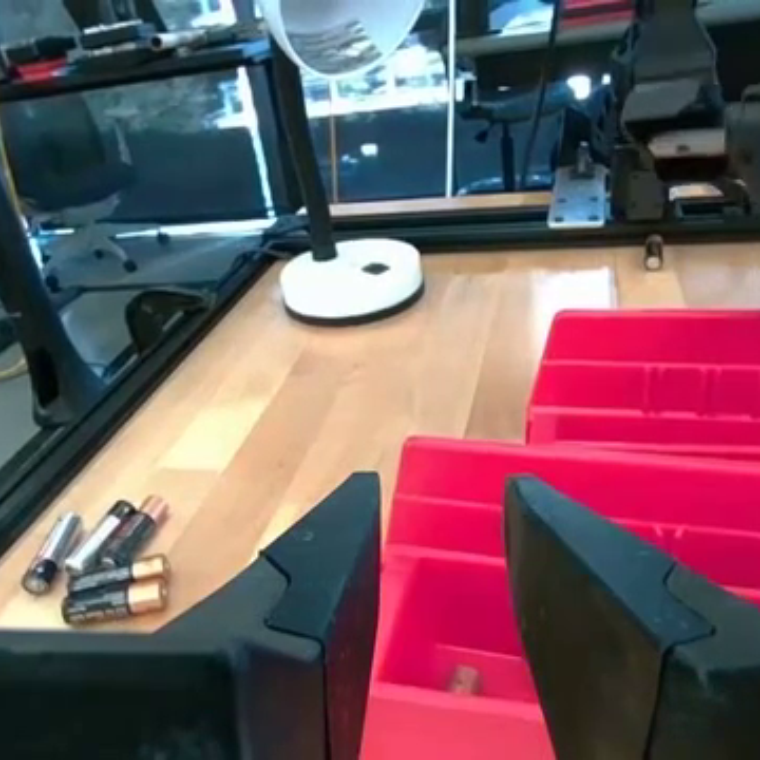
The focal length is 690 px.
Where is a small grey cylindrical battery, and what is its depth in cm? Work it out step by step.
Position in the image: (41, 573)
Edge pixels: (31, 591), (75, 514)
Apparent span = √((75 − 31)² + (591 − 514)²) = 89 px
True span ≈ 4.8 cm
Depth = focal length × true span / apparent span = 690 × 4.8 / 89 = 37.2 cm
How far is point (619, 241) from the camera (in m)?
0.624
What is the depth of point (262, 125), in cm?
333.0
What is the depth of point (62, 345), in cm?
225.4
